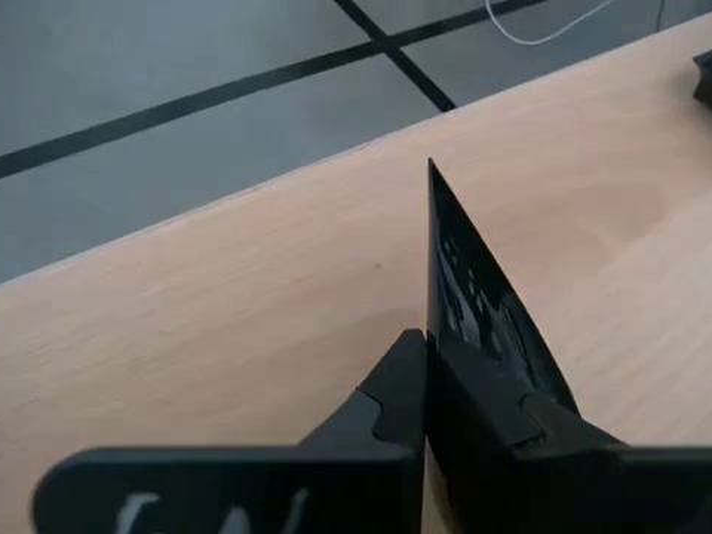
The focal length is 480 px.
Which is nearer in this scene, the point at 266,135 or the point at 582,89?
the point at 582,89

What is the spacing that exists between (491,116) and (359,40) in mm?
1712

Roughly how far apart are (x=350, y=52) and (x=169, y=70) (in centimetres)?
59.9

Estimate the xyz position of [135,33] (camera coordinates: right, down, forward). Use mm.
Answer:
(-699, -745, 1576)

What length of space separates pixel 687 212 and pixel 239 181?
4.160 ft

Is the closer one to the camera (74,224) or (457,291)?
(457,291)

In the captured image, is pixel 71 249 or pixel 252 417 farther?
pixel 71 249

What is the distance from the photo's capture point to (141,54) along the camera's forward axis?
153.3cm

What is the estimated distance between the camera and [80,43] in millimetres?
1517

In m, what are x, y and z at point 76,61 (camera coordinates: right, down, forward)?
(-0.829, -0.611, 1.481)

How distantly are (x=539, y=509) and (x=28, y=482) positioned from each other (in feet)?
0.346

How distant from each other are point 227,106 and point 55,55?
0.524 metres

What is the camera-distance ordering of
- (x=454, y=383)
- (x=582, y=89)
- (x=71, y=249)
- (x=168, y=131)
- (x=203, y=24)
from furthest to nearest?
1. (x=203, y=24)
2. (x=168, y=131)
3. (x=71, y=249)
4. (x=582, y=89)
5. (x=454, y=383)

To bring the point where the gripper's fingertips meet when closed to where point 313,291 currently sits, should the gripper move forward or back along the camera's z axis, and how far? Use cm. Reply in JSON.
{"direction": "forward", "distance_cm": 2.6}

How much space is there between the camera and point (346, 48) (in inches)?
66.57

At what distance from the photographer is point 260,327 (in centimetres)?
12.7

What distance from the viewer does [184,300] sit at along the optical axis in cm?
12.8

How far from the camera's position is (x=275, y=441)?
0.114 m

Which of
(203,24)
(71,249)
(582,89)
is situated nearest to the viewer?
(582,89)

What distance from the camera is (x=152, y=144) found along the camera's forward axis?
4.477 ft

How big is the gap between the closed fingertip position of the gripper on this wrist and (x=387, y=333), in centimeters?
2.4

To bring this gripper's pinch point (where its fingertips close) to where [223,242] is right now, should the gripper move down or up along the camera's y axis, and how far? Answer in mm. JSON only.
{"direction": "up", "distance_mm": 27}

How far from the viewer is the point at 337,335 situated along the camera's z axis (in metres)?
0.129

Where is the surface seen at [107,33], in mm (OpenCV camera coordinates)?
(-777, -734, 1557)

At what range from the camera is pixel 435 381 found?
0.090 m

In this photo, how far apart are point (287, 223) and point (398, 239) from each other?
34 mm

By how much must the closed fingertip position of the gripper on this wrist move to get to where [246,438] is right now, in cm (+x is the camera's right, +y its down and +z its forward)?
(-4.3, 2.0, 0.5)
